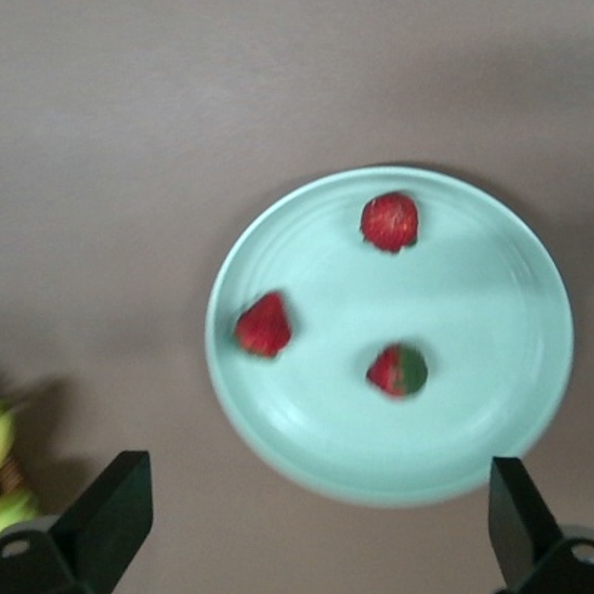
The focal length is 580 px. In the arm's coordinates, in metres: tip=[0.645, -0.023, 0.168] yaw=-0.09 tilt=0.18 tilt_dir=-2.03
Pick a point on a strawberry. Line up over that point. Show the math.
Strawberry: at (391, 217)
Spot straight below the gripper: (359, 304)
Error right in the image ≈ 0.018 m
Error up in the image ≈ 0.053 m
Image right, in the arm's axes = (cos(yaw), sin(yaw)) = (cos(-0.09), sin(-0.09)) = (0.996, -0.090)
Image up, in the arm's axes = (-sin(yaw), cos(yaw)) = (0.090, 0.996)
Move = error right * image right + error up * image up = 0.018 * (0.996, -0.090) + 0.053 * (0.090, 0.996) = (0.023, 0.051) m
Goal = tip + move = (0.645, -0.023) + (0.023, 0.051) = (0.668, 0.028) m
Length of the move = sqrt(0.023^2 + 0.051^2) = 0.056 m
Lined up already (within 0.02 m)? 0.056 >= 0.02, so no
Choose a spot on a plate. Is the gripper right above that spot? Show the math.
Plate: at (477, 296)
Spot straight below the gripper: (359, 304)
Error right in the image ≈ 0.066 m
Error up in the image ≈ 0.005 m
Image right, in the arm's axes = (cos(yaw), sin(yaw)) = (cos(-0.09), sin(-0.09)) = (0.996, -0.090)
Image up, in the arm's axes = (-sin(yaw), cos(yaw)) = (0.090, 0.996)
Move = error right * image right + error up * image up = 0.066 * (0.996, -0.090) + 0.005 * (0.090, 0.996) = (0.066, -0.001) m
Goal = tip + move = (0.645, -0.023) + (0.066, -0.001) = (0.711, -0.024) m
Length of the move = sqrt(0.066^2 + (-0.001)^2) = 0.066 m
Lined up (within 0.02 m)? 0.066 >= 0.02, so no
